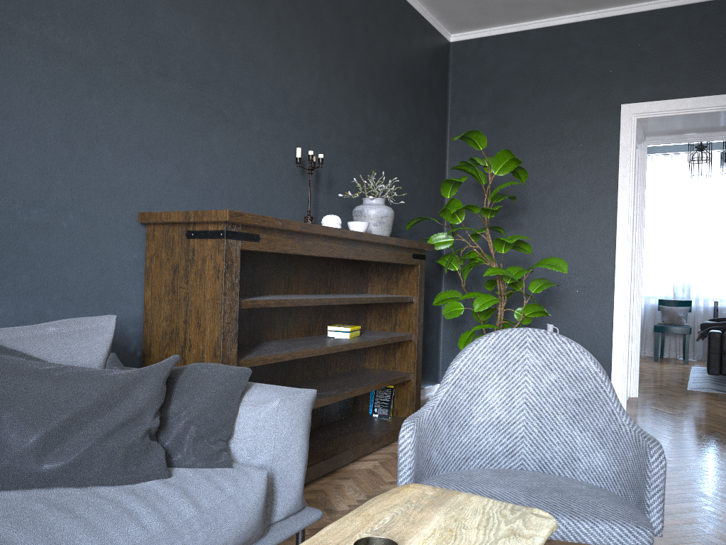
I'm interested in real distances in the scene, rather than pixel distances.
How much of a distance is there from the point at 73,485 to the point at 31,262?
909 mm

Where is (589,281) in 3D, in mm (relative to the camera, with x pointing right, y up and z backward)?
(1702, 9, -4723)

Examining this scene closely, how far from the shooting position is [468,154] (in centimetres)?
519

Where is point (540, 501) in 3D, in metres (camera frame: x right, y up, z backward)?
(0.44, -0.54, -1.54)

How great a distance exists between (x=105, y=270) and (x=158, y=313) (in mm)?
252

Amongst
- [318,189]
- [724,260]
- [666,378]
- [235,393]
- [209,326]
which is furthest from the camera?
[724,260]

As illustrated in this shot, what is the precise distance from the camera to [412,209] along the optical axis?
4.73 metres

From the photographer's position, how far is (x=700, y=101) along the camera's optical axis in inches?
171

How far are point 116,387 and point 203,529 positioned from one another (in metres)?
0.41

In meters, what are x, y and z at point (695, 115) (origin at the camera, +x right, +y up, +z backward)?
(2.46, 1.23, -4.64)

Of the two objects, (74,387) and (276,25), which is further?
(276,25)

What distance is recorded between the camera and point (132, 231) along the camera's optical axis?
2.44m

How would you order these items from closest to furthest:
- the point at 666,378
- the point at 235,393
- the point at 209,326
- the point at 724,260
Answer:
the point at 235,393
the point at 209,326
the point at 666,378
the point at 724,260

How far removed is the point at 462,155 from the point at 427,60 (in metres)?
0.82

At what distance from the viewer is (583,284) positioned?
15.5 ft

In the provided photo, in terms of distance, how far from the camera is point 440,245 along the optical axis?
4.15m

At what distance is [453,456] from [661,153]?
321 inches

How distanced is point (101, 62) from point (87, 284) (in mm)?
809

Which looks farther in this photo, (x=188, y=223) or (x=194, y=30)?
(x=194, y=30)

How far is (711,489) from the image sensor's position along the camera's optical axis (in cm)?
298

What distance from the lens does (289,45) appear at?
3.29 metres

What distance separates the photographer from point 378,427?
362cm

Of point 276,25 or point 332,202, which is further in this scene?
point 332,202
